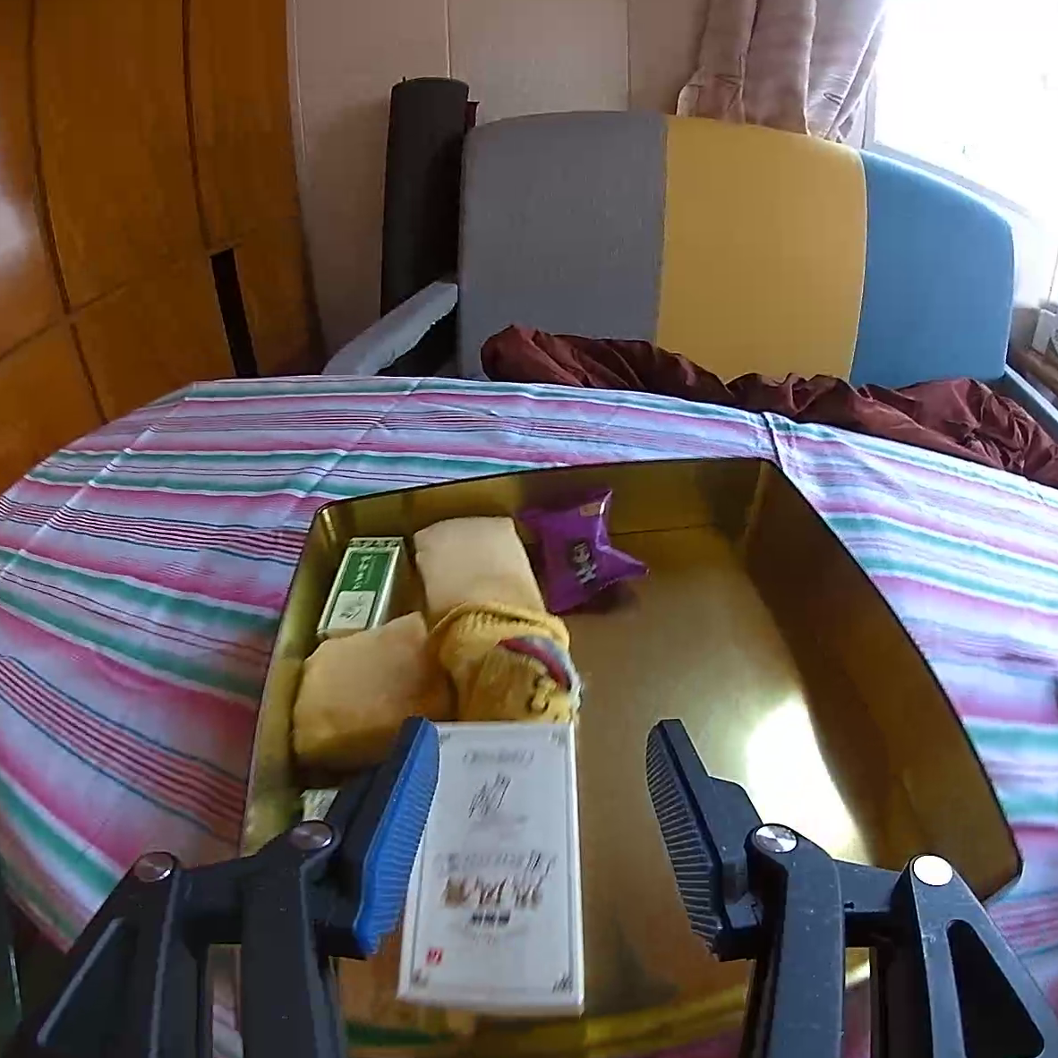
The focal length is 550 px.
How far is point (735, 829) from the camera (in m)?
0.076
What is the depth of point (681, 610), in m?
0.299
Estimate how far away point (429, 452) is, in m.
0.433
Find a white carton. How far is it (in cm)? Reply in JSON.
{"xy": [499, 865], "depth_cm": 14.9}
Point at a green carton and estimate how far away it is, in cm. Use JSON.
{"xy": [361, 587], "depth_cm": 27.6}
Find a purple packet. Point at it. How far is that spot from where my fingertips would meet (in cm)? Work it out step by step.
Where the fingertips would meet: at (538, 730), depth ≈ 13.1 cm
Purple packet: at (584, 560), depth ≈ 29.6 cm
Forward = object depth - fingertip depth = 29.6 - 13.1 = 16.5 cm
Right of the fingertips ≈ 2.5 cm
Down from the fingertips ≈ -4.9 cm
Total distance = √(forward² + right² + down²) = √(16.5² + 2.5² + (-4.9)²) = 17.4 cm
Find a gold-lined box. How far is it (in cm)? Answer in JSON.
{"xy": [857, 587], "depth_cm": 24.5}
